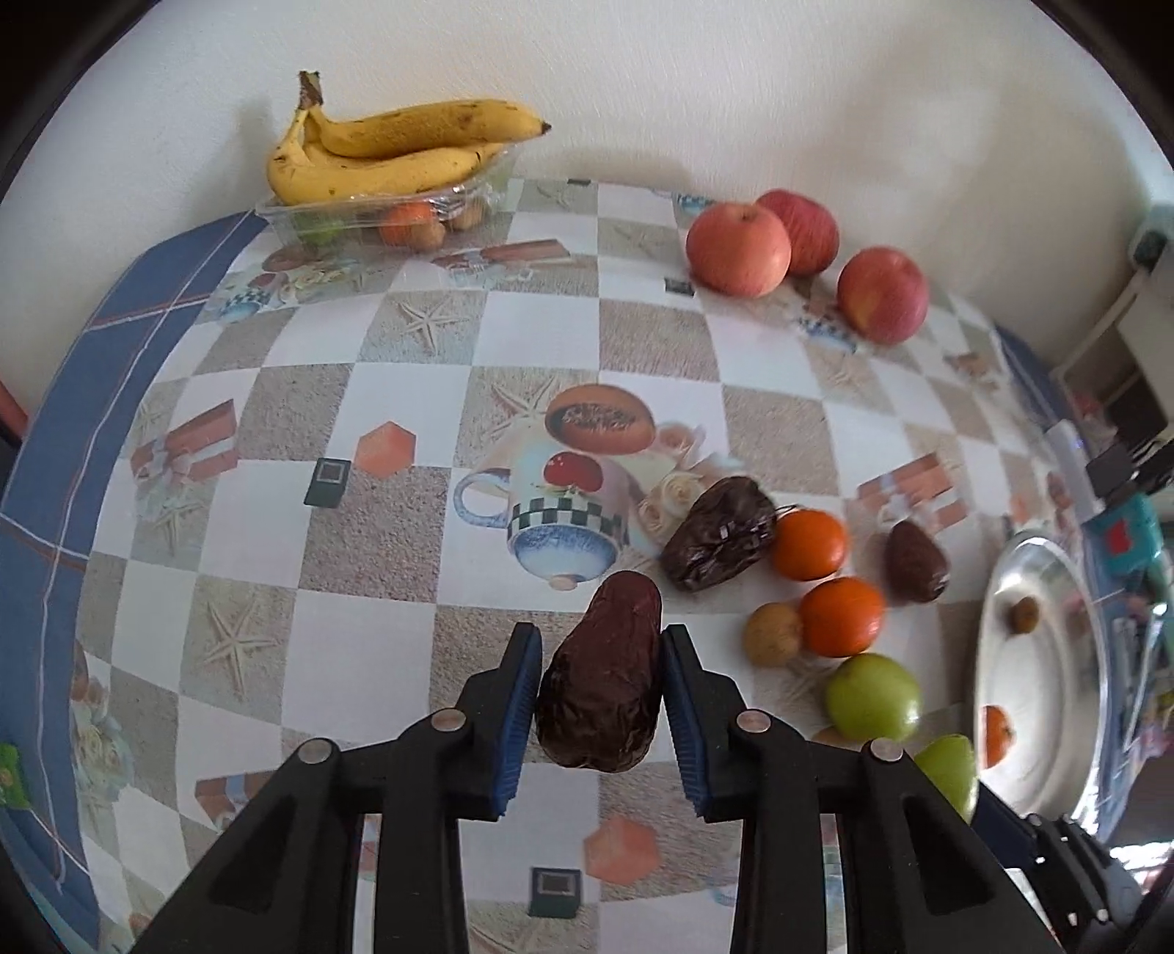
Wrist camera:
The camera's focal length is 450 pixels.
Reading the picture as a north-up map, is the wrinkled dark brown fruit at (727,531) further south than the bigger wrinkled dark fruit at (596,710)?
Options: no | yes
no
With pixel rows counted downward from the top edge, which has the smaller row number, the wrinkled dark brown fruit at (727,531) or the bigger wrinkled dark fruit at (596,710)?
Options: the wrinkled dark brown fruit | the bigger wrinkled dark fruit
the wrinkled dark brown fruit
